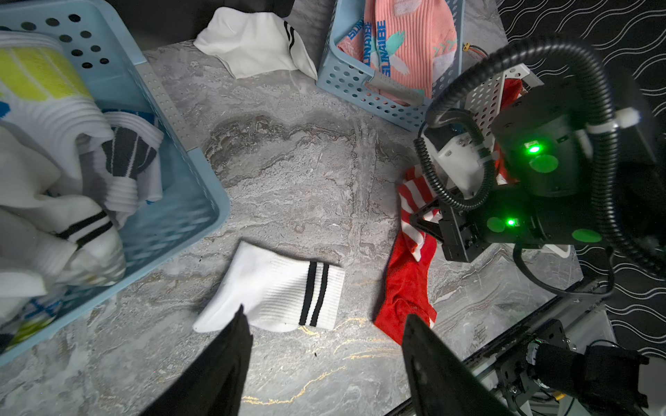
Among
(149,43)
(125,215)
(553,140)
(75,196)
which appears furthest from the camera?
(149,43)

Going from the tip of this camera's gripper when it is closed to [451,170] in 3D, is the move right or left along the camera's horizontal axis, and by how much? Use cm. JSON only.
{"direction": "right", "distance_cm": 11.2}

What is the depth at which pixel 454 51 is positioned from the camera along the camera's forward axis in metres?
0.341

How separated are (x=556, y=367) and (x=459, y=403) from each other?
0.500 m

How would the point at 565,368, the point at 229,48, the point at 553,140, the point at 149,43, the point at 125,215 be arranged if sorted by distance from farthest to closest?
the point at 565,368, the point at 229,48, the point at 149,43, the point at 125,215, the point at 553,140

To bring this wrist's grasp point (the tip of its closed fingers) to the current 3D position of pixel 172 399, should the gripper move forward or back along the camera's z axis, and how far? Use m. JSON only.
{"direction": "back", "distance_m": 0.038}

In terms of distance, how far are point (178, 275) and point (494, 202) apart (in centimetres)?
32.4

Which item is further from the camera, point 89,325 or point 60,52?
point 89,325

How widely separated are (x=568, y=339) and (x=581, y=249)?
9.71 inches

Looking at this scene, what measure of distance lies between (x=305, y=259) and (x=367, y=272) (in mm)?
95

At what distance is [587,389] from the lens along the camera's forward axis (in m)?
0.331

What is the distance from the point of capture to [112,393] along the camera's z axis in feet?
0.706

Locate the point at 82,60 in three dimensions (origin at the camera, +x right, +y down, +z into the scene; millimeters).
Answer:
(-237, -123, 223)

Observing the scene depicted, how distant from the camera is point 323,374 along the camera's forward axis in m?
0.286

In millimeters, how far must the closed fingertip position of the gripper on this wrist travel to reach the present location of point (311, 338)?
225

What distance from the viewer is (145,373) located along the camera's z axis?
8.90 inches

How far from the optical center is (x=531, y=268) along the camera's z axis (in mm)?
467

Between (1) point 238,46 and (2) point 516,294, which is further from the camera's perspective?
(2) point 516,294

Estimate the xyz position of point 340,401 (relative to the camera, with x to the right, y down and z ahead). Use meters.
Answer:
(0.016, 0.236, 0.288)

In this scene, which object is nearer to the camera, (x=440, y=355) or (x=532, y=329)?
(x=440, y=355)

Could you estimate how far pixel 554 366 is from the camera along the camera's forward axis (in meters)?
0.374

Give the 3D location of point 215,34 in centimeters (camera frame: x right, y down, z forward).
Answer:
(-13.7, -18.7, 28.3)

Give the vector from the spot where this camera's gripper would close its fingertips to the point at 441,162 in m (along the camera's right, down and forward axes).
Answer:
(0.101, -0.080, 0.112)

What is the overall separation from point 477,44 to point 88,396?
2.715ft

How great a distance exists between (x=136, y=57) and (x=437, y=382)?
0.278 m

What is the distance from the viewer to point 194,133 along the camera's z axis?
27.9cm

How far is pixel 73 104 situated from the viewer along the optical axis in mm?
169
